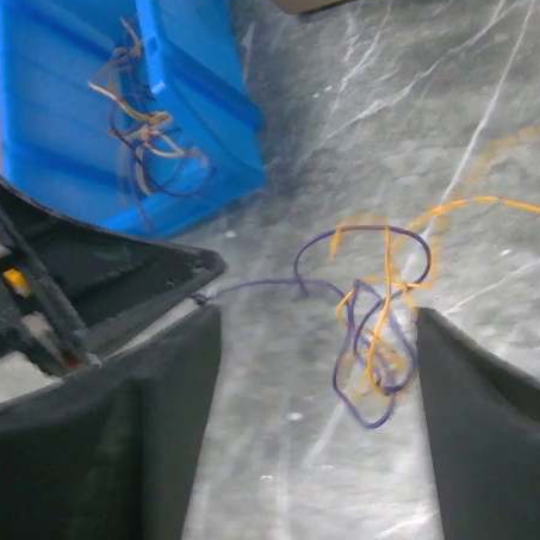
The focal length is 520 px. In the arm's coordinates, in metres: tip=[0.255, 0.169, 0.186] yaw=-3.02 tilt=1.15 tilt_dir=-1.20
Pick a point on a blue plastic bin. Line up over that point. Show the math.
Blue plastic bin: at (61, 6)
Spot straight below the gripper: (472, 340)
Gap right in the image ~ -0.316 m
Gap up in the image ~ 0.285 m
Image right, in the arm's axes = (cos(yaw), sin(yaw)) = (cos(-3.02), sin(-3.02)) = (-0.993, -0.121)
Image up, in the arm's axes = (-sin(yaw), cos(yaw)) = (0.121, -0.993)
Move = gap right * image right + gap up * image up = -0.316 * (-0.993, -0.121) + 0.285 * (0.121, -0.993) = (0.348, -0.245) m
Target = tip + move = (0.255, 0.169) + (0.348, -0.245) = (0.603, -0.076) m
Distance to move = sqrt(0.348**2 + (-0.245)**2) = 0.426 m
Lined up before the move (within 0.02 m)? 0.426 >= 0.02, so no
